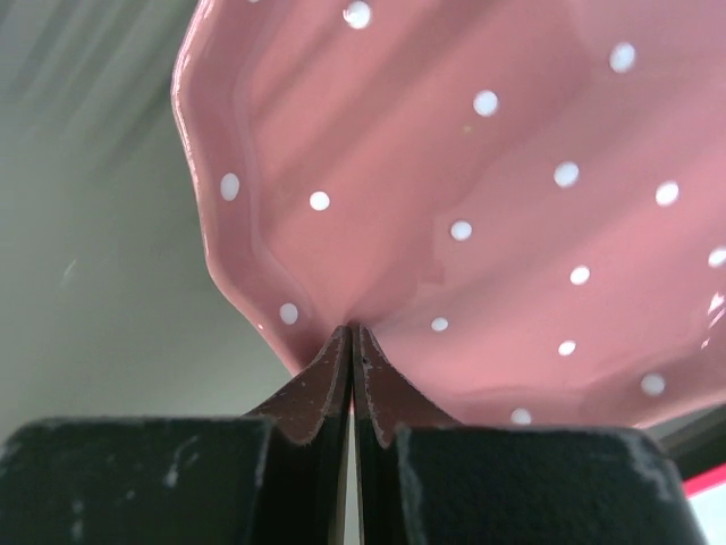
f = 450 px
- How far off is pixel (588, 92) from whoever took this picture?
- Approximately 11.8 cm
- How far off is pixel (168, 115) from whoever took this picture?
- Approximately 12.5 cm
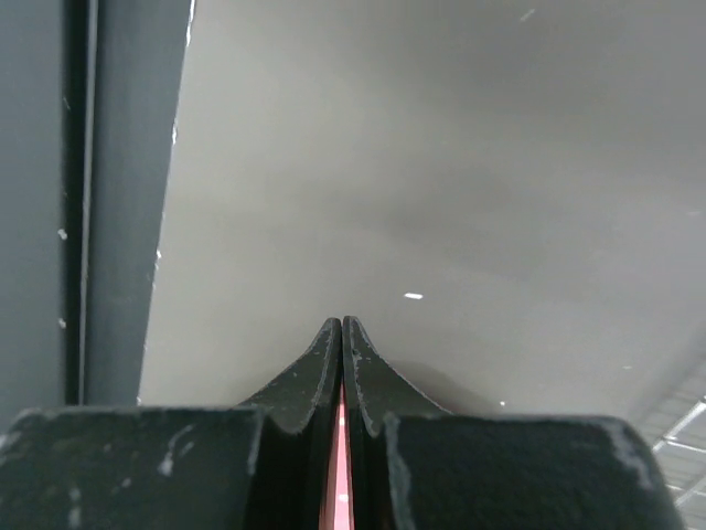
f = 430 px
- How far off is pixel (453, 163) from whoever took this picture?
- Approximately 17.3 cm
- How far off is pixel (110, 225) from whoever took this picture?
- Approximately 19.2 cm
